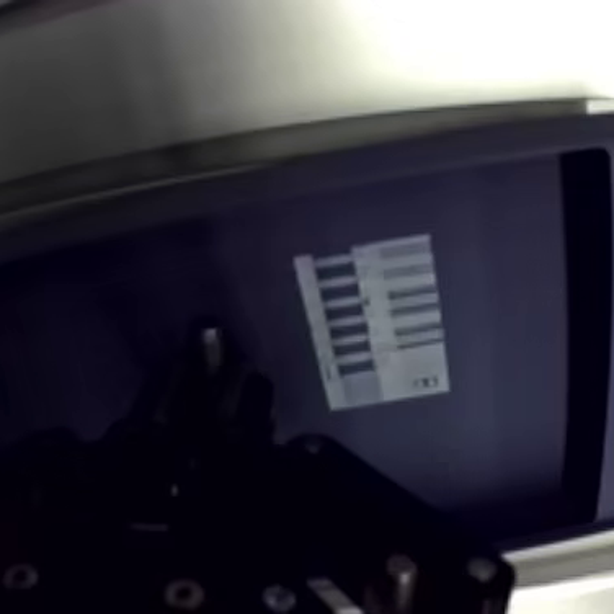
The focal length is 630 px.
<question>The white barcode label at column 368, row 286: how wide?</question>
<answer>3.6 centimeters.</answer>
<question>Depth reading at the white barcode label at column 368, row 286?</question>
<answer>16.5 centimeters.</answer>
